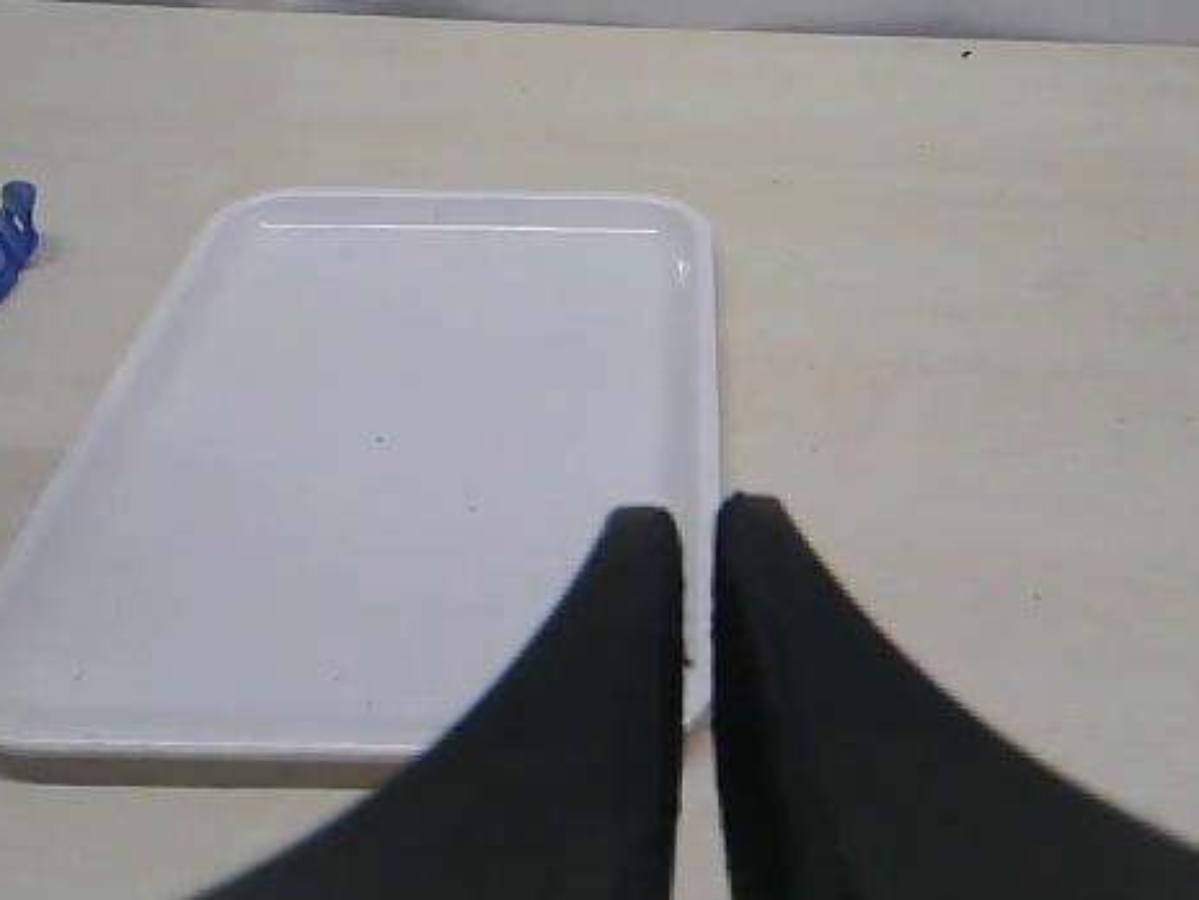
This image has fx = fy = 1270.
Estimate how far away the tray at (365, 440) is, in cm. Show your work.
Actual size ~ 20.0 cm
Edge pixels: (58, 471), (719, 480)
Apparent size = sqrt((719 - 58)**2 + (480 - 471)**2) = 661 px
Distance = focal length * actual size / apparent size = 1270 * 20.0 / 661 = 38.4 cm
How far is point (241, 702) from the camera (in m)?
0.335
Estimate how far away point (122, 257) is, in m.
0.517
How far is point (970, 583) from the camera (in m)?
0.370
